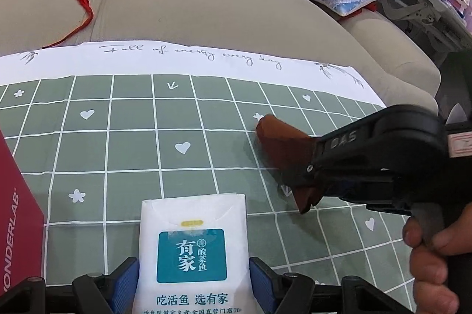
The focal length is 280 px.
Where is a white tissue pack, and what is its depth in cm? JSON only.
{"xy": [192, 246], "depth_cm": 14.8}
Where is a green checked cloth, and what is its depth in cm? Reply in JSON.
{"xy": [128, 144], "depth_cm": 24.9}
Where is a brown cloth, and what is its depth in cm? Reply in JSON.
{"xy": [283, 144], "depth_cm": 22.9}
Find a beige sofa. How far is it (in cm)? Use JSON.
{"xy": [194, 18], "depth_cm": 43.2}
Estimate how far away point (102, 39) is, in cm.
37.9
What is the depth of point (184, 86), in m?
0.31
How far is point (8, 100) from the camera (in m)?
0.26
